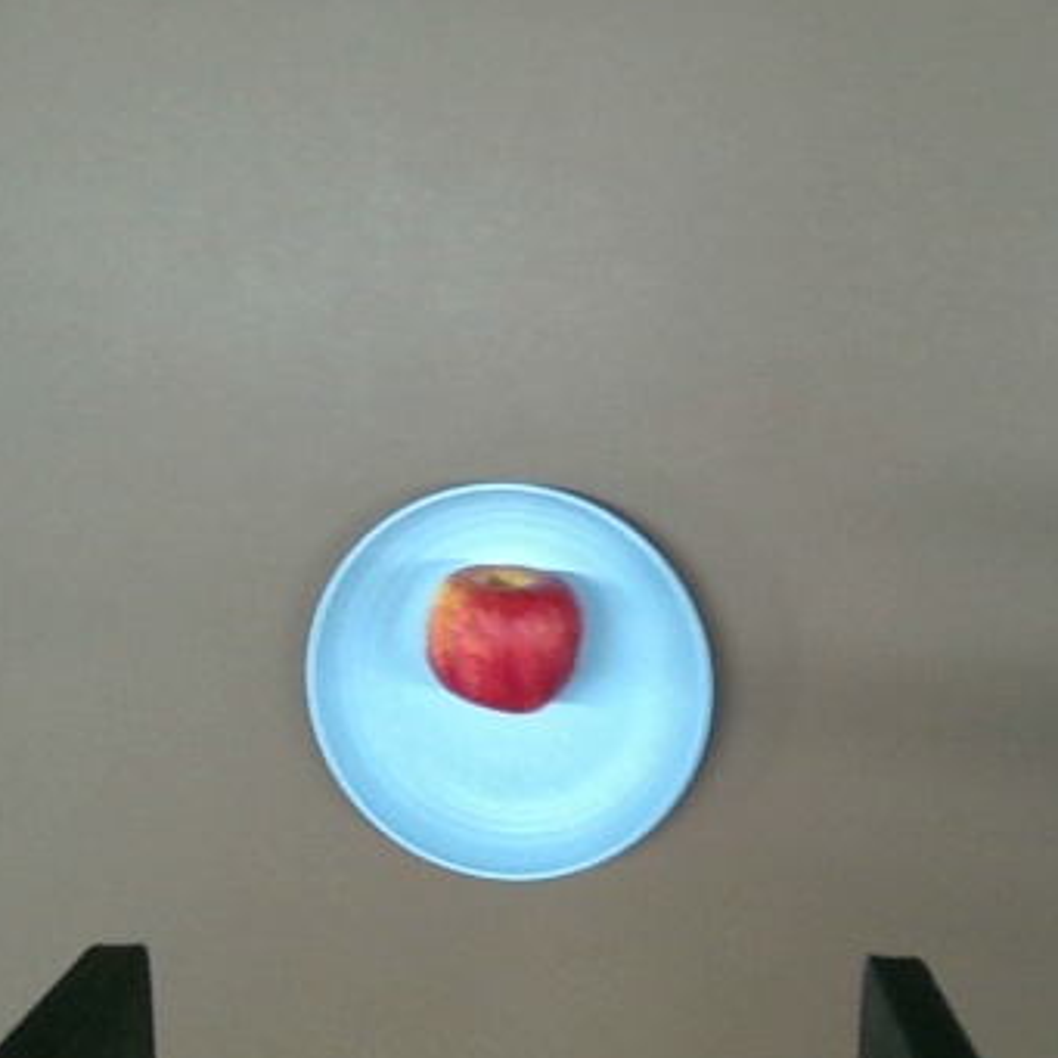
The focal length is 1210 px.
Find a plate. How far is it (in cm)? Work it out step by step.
Position in the image: (544, 792)
Edges: (308, 682), (712, 682)
Size in pixels = 712 - 308 = 404 px
Real size ≈ 20.1 cm
Depth = focal length · real size / size in pixels = 1210 · 20.1 / 404 = 60.2 cm
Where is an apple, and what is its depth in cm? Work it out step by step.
Position in the image: (501, 618)
Edges: (431, 620), (576, 653)
Size in pixels = √((576 - 431)² + (653 - 620)²) = 149 px
Real size ≈ 6.7 cm
Depth = focal length · real size / size in pixels = 1210 · 6.7 / 149 = 54.4 cm
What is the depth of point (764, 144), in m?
0.56
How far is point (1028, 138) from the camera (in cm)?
54.9
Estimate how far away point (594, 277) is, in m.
0.58
